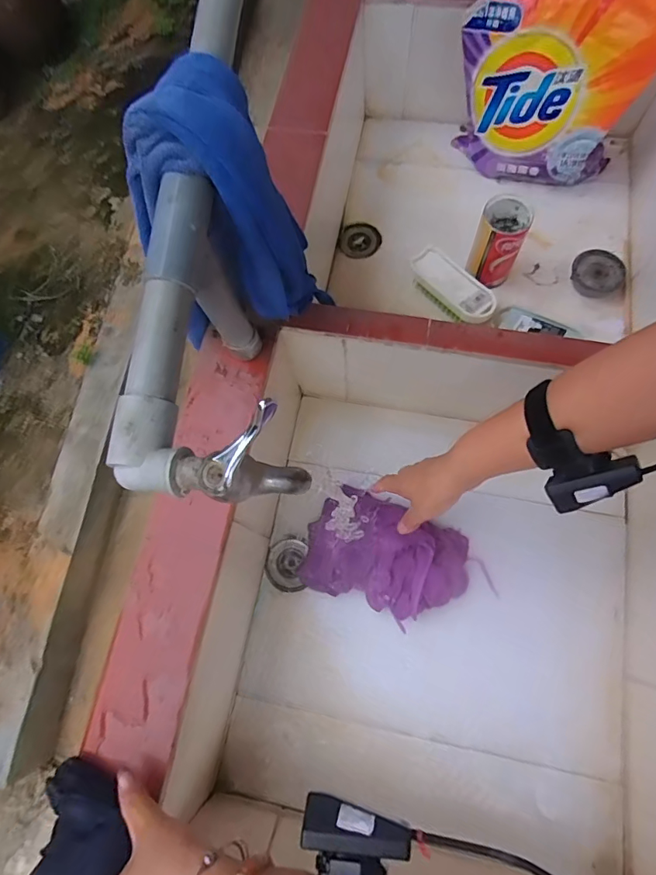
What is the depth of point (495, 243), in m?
0.656
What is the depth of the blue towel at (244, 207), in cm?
42.9
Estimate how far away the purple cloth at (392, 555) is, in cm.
59.0
